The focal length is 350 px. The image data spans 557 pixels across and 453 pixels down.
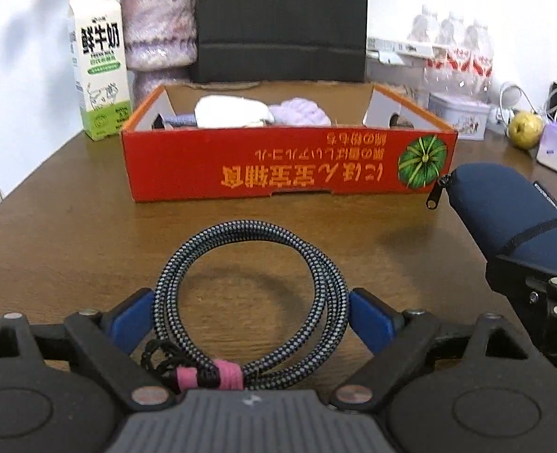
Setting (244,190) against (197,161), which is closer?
(197,161)

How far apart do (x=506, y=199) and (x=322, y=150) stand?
0.569ft

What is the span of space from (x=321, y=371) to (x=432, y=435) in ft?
0.430

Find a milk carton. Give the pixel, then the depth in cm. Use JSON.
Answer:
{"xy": [99, 65], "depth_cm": 41.4}

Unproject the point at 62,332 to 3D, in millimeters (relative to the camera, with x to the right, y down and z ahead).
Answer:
(-60, 31, 81)

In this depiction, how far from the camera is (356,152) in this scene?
1.021 ft

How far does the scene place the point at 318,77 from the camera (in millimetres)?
492

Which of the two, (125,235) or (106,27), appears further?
(106,27)

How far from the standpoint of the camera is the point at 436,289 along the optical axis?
0.228m

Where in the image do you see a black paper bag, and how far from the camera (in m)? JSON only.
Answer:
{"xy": [283, 4], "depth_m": 0.435}

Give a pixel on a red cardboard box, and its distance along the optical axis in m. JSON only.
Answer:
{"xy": [288, 163], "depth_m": 0.308}

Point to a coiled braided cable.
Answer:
(250, 270)

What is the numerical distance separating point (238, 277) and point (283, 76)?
365mm

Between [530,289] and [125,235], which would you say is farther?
[125,235]

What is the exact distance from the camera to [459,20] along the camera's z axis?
517 millimetres

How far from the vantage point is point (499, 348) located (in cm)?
8.0

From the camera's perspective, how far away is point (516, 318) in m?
0.197

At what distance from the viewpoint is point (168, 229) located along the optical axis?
28.0 cm

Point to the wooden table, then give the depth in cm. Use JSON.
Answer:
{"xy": [68, 233], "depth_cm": 26.6}

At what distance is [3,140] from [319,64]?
71.0 centimetres

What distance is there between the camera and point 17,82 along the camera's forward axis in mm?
538

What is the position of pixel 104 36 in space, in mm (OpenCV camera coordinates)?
(-245, -270, 398)
